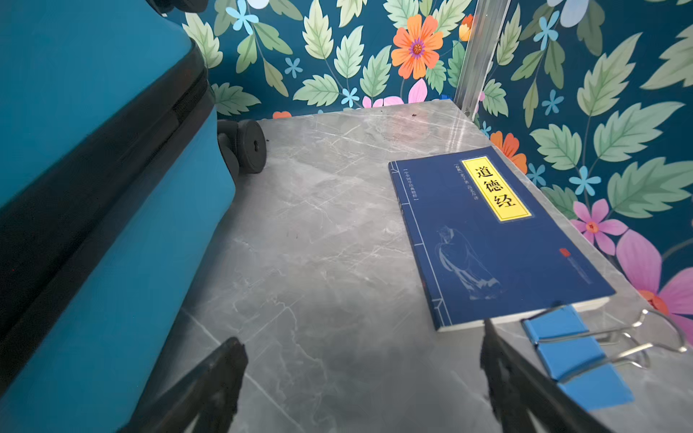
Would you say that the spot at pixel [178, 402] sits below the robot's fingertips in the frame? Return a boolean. True
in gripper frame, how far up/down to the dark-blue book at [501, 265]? 3.8 centimetres down
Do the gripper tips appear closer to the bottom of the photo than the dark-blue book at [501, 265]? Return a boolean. True
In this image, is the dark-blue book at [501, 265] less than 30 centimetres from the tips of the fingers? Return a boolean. True
